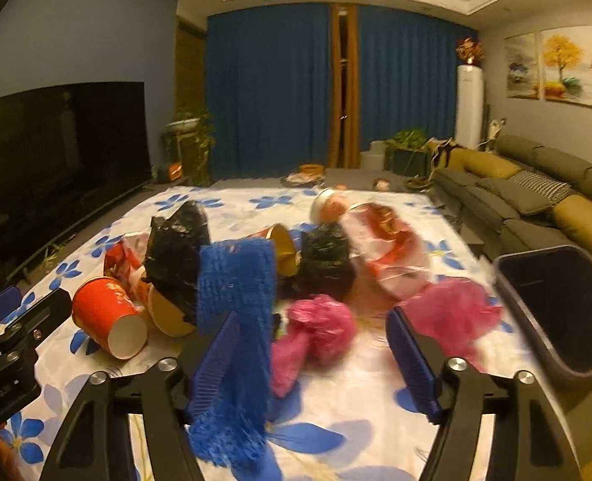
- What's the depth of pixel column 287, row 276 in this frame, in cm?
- approximately 28.6 centimetres
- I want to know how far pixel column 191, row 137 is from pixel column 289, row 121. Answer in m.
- approximately 1.380 metres
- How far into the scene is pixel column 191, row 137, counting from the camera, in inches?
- approximately 82.0 inches
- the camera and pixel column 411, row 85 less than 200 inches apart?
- yep
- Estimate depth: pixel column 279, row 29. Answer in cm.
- approximately 245.7 centimetres
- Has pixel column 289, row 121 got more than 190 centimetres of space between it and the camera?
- yep
